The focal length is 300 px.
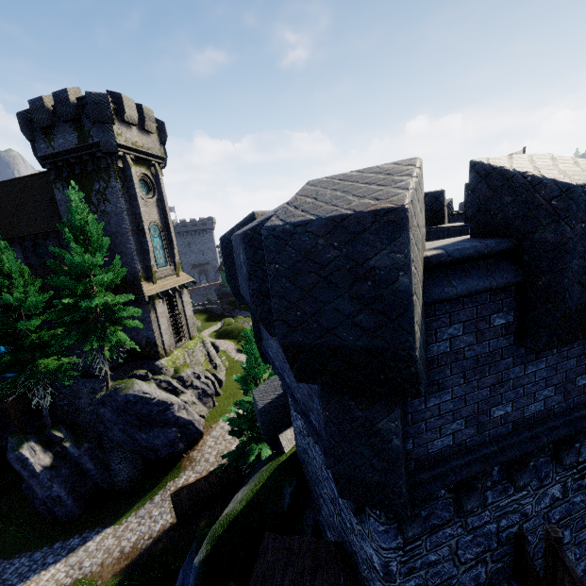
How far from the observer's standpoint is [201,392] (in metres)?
25.8

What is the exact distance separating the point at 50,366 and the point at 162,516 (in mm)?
11959

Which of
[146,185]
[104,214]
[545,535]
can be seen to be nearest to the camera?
[545,535]

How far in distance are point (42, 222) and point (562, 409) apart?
32760 millimetres

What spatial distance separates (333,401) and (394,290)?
165 cm

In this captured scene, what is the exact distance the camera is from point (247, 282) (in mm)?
4919

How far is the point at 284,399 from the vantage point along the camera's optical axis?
10621 millimetres

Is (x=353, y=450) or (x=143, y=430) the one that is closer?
(x=353, y=450)

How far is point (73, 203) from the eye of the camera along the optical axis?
17.4 meters

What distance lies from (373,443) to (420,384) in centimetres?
105

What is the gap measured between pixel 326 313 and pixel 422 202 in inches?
60.8

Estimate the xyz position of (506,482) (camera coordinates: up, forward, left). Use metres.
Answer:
(-3.01, 4.76, -3.38)

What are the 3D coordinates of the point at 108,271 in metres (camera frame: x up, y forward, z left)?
(1.35, 18.98, 11.63)

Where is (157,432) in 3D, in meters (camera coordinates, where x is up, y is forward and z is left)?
(-9.85, 21.14, 9.57)

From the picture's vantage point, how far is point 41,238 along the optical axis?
2522cm

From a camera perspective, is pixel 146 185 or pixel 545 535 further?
pixel 146 185

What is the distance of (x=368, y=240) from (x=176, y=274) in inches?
1112

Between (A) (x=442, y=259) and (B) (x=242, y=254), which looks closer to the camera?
(A) (x=442, y=259)

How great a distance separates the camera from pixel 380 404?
10.4ft

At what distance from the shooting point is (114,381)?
919 inches

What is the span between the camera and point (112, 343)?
17.8 meters

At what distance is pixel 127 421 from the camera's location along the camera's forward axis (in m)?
20.6

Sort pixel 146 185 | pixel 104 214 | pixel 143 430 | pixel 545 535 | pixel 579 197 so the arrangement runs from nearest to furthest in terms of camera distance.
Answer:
pixel 579 197
pixel 545 535
pixel 143 430
pixel 104 214
pixel 146 185
